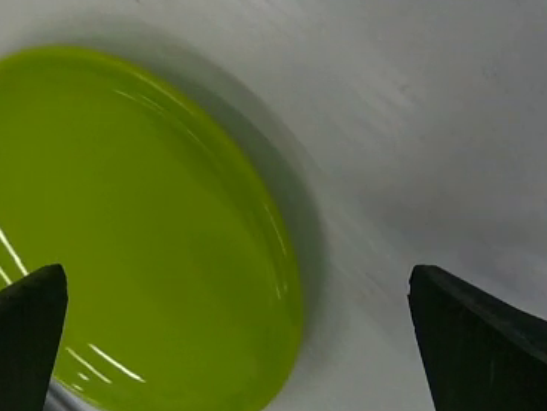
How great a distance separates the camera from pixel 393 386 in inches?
7.87

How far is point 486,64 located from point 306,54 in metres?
0.047

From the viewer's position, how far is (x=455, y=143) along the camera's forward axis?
157 mm

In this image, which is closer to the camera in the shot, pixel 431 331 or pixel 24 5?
pixel 431 331

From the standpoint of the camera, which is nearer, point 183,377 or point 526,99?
point 526,99

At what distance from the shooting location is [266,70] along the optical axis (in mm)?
168

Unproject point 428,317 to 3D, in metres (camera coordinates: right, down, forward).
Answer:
(0.035, 0.025, 0.136)

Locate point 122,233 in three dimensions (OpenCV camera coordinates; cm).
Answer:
(-5.6, 1.0, 21.3)

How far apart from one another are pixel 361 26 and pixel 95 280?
0.143 m

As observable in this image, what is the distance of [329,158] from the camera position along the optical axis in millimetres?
173

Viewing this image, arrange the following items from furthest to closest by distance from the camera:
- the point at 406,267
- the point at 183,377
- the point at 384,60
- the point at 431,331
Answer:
the point at 183,377 > the point at 406,267 > the point at 384,60 > the point at 431,331

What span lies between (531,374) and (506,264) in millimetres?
82

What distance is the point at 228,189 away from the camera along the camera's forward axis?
18.5 centimetres

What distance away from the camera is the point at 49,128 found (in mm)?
204

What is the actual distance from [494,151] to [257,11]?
0.242 feet

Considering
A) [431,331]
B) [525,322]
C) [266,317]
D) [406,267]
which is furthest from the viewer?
[266,317]

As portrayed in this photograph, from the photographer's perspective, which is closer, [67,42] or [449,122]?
[449,122]

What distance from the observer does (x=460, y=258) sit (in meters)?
0.171

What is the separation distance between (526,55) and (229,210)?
0.096 m

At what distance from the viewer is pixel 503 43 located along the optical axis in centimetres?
14.2

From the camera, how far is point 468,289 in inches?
4.83

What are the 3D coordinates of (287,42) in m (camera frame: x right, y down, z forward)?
(0.004, -0.045, 0.162)

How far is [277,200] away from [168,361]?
8.8cm
